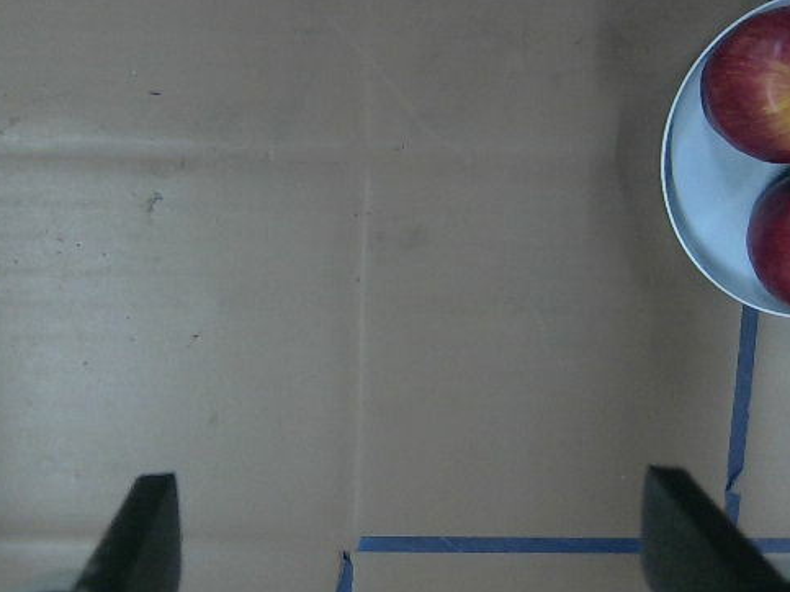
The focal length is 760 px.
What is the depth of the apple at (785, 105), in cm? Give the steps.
Physical size ≈ 7.7 cm
Endpoints: (785, 7), (785, 161)
Size in pixels = 161 − 7 = 154 px
Distance from the camera = focal length × physical size / size in pixels = 760 × 7.7 / 154 = 38.0 cm
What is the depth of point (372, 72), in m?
0.426
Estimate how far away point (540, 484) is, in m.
0.458
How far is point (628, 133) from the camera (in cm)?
43.4
